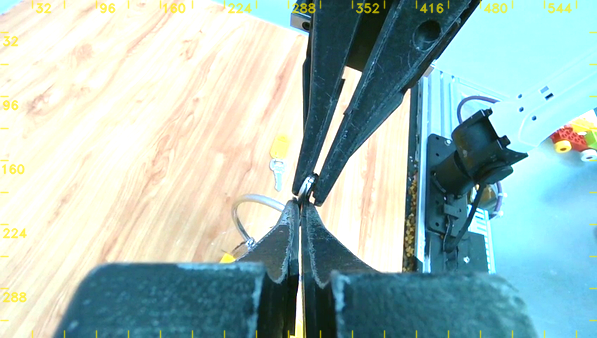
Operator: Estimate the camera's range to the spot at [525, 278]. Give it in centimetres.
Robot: 46.7
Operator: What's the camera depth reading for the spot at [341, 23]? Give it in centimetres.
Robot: 10.4
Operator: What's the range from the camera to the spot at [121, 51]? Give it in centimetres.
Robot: 50.1
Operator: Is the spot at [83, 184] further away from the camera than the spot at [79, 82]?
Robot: no
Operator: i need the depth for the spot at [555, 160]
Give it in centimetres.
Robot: 63.1
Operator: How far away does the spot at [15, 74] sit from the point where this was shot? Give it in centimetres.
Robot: 43.2
